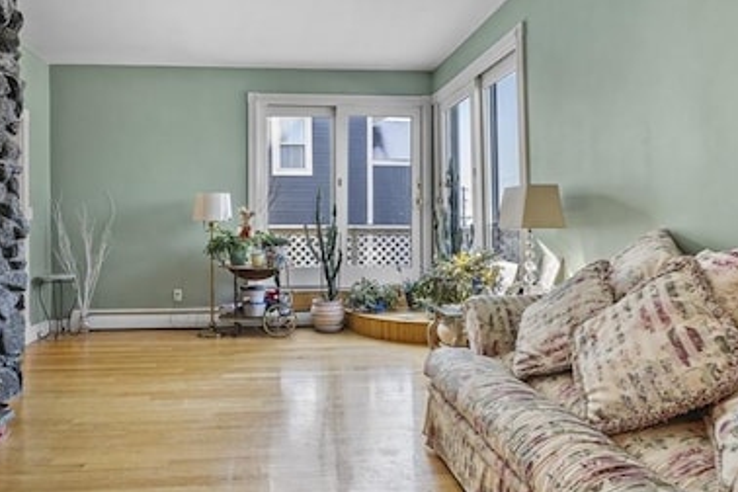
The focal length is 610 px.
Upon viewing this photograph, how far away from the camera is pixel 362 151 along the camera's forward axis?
6373 mm

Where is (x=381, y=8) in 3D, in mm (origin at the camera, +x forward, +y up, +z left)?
(4466, 1766, -82)

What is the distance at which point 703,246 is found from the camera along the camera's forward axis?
8.33 feet

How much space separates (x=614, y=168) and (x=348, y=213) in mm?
3543

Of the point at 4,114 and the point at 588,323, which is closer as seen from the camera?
the point at 588,323

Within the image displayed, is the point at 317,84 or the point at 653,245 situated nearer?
the point at 653,245

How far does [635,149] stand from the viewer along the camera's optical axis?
298cm

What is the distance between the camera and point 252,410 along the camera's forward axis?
336cm

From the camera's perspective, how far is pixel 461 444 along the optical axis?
2388 mm

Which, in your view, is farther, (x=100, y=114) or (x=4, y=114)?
(x=100, y=114)

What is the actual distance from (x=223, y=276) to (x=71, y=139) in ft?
6.62

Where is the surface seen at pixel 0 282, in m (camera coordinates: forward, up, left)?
(3.26, -0.20, 2.09)

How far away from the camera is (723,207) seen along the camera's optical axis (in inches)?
96.0

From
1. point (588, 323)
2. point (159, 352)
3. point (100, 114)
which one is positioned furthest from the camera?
point (100, 114)

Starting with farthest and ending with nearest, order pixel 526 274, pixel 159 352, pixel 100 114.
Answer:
pixel 100 114 > pixel 159 352 > pixel 526 274

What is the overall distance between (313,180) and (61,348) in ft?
9.48

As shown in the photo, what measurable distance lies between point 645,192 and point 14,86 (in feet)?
11.4

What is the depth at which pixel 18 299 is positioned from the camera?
350cm

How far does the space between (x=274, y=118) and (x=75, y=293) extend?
2.63 metres

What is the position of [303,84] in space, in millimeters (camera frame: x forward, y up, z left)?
(6131, 1660, 686)

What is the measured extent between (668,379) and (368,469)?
1.30 m

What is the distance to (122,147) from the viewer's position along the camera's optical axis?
5790 mm

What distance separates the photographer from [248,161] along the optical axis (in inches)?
238
